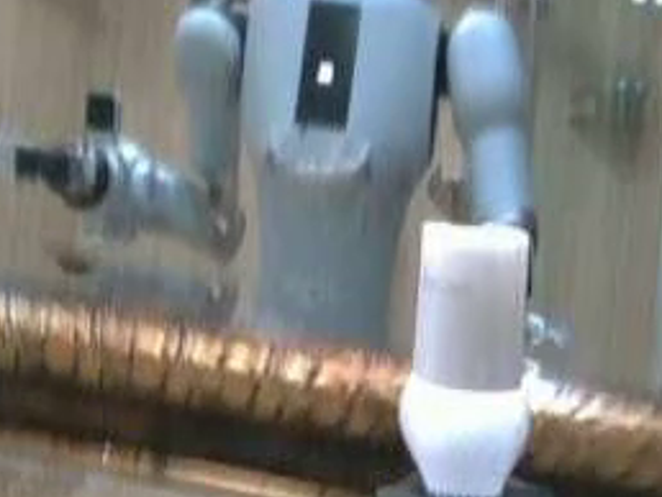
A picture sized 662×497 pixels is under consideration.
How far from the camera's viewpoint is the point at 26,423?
1.278ft

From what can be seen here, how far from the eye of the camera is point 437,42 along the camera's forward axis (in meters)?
1.200

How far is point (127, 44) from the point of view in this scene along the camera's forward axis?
2982 mm

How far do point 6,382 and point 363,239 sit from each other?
834 millimetres

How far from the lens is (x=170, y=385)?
0.363m

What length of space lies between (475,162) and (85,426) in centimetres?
85.9

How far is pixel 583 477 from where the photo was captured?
0.333 metres

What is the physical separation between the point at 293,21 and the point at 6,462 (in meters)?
0.871

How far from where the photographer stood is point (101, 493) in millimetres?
380

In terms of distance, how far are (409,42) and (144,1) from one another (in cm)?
201.8

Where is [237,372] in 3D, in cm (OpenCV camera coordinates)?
(-3.8, 3.9, 35.5)

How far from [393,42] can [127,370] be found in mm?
869

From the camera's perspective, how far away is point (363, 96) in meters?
1.163

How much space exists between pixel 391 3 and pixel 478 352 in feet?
3.363

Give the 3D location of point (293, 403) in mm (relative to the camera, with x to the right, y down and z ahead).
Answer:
(-14, 48, 351)

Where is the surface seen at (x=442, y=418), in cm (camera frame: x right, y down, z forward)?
(2.7, 3.1, 20.1)

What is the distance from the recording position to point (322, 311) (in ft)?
3.949

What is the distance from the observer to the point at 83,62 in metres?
2.979
